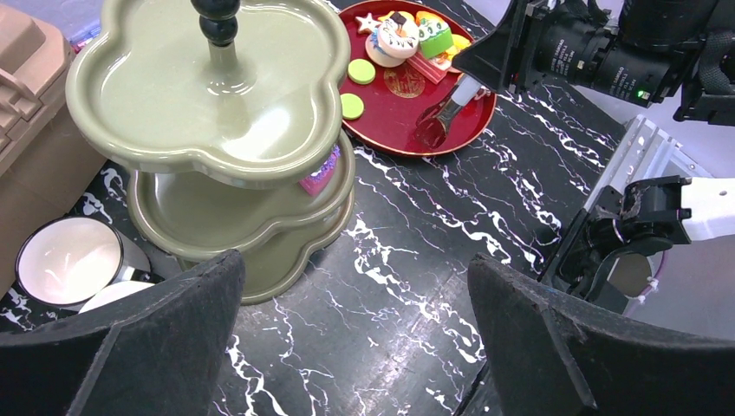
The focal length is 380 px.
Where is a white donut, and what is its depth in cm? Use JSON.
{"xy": [399, 45], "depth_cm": 55.8}
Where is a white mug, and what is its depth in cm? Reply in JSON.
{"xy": [77, 256], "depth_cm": 37.0}
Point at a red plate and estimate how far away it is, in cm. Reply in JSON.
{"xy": [401, 93], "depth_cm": 60.6}
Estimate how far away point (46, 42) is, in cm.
31.7
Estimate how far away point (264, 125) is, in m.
0.269
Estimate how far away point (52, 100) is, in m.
0.321
